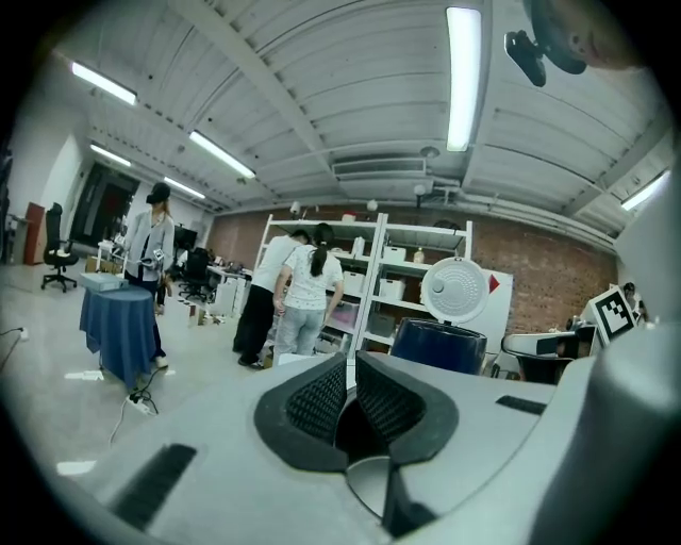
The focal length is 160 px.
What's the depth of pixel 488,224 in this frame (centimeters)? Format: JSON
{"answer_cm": 187.6}
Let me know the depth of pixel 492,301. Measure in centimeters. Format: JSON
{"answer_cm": 127.7}
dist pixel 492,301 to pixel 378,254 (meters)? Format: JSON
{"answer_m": 1.303}
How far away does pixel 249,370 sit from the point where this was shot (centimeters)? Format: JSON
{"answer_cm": 133.9}
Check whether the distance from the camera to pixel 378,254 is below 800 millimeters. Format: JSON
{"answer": false}
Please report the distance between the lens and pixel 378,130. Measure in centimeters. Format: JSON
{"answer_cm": 149.9}
